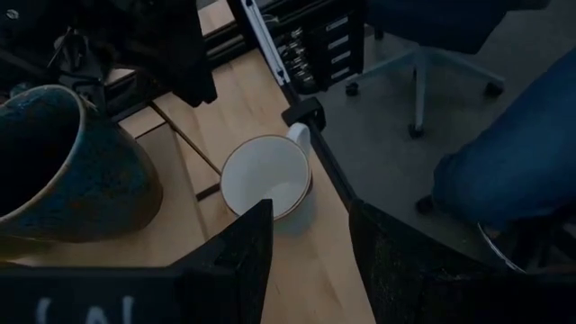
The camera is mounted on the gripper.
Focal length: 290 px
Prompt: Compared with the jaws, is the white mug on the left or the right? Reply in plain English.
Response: It's left for the white mug.

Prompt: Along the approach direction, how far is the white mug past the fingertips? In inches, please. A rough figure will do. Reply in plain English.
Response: 7 inches or so.

